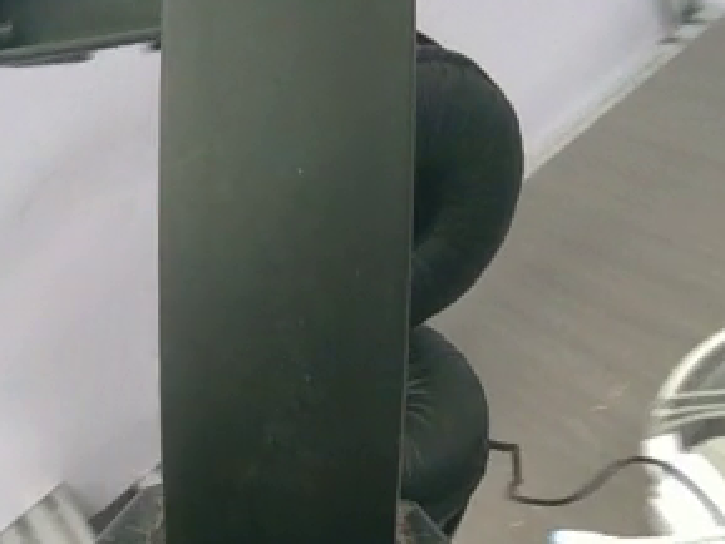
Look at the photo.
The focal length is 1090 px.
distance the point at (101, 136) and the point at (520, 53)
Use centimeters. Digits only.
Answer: 39.7
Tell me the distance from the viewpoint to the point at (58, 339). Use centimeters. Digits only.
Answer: 86.5
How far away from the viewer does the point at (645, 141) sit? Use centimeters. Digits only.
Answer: 91.2
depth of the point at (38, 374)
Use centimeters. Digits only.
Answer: 86.4
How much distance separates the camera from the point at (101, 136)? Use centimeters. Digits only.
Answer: 83.0
